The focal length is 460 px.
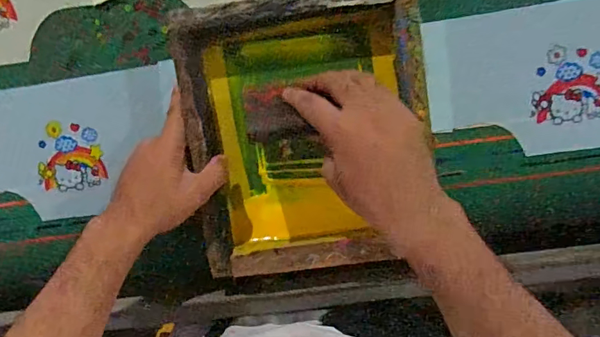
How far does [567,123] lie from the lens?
500 mm

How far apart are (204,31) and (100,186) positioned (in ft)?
0.69

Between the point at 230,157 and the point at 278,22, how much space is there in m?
0.15

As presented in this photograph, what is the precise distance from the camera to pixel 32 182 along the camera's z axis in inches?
19.94

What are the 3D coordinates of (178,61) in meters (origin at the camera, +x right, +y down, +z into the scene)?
(-0.124, -0.107, 0.462)

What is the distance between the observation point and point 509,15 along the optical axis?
495 millimetres

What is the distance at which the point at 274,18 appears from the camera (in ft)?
1.54

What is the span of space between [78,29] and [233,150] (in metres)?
0.21

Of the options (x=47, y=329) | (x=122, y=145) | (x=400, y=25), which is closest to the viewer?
(x=47, y=329)

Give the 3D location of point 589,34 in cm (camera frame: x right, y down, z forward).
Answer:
(29.0, -13.4, 49.4)

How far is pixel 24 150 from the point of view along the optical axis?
50.4 centimetres

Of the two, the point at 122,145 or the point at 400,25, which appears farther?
the point at 122,145

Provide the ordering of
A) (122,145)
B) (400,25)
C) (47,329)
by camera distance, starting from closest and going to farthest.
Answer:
(47,329) < (400,25) < (122,145)

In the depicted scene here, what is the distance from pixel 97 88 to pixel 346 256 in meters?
0.33

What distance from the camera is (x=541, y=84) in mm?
500

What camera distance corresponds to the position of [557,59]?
49.7 cm

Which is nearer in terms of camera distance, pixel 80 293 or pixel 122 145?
pixel 80 293

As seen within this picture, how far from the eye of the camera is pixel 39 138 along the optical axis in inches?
19.78

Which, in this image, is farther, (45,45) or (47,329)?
(45,45)

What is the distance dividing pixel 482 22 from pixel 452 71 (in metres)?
0.06

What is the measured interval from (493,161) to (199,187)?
31.4 centimetres

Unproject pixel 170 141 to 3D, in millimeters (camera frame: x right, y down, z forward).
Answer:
(-130, -26, 451)

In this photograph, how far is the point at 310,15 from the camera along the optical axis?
1.534 ft
